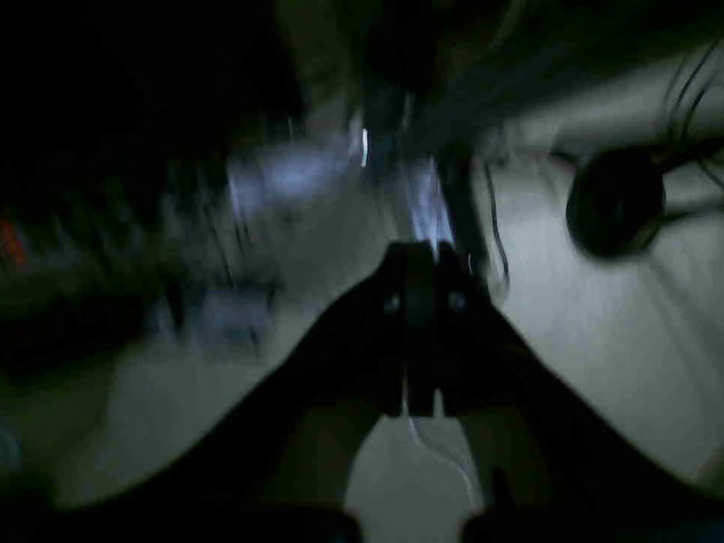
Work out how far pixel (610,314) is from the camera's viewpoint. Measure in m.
0.238 m

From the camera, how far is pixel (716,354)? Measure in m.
0.231 m

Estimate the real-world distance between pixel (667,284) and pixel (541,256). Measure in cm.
8.4 cm

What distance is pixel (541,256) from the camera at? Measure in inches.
9.5 in

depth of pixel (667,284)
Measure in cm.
23.6 cm

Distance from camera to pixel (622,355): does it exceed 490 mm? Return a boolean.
false

